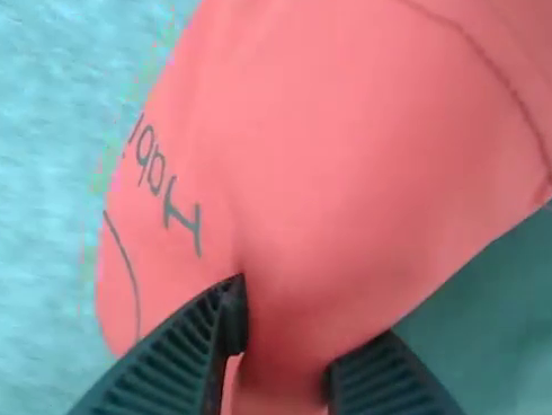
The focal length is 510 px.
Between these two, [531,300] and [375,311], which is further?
[531,300]

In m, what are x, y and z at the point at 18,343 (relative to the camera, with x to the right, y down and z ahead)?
(-0.131, 0.069, 0.269)

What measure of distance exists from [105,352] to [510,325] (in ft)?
0.658

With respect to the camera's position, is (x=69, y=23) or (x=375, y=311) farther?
(x=69, y=23)

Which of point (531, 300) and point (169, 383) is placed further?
point (531, 300)

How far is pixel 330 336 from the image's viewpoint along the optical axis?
0.110 meters

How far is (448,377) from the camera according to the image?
8.51 inches

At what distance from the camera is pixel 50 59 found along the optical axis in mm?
248

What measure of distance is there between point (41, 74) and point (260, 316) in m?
0.188

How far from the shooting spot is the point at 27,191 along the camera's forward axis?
10.14 inches

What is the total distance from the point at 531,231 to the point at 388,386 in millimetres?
147

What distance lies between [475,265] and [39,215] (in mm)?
208

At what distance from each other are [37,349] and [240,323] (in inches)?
7.63

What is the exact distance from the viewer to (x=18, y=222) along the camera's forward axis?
0.260 meters

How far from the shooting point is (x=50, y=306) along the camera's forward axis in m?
0.268

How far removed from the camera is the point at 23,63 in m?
0.248

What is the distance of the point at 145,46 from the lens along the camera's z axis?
0.250 metres

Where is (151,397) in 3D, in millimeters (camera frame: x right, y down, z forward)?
(-21, 33, 90)

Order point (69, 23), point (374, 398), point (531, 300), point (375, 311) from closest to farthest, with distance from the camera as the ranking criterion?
point (374, 398) < point (375, 311) < point (531, 300) < point (69, 23)

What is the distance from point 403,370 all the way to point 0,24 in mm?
241

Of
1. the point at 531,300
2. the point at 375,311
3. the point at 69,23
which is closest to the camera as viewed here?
the point at 375,311

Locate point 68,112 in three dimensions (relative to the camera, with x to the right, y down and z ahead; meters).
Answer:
(-0.099, -0.046, 0.253)

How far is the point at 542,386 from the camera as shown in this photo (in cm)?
21.3
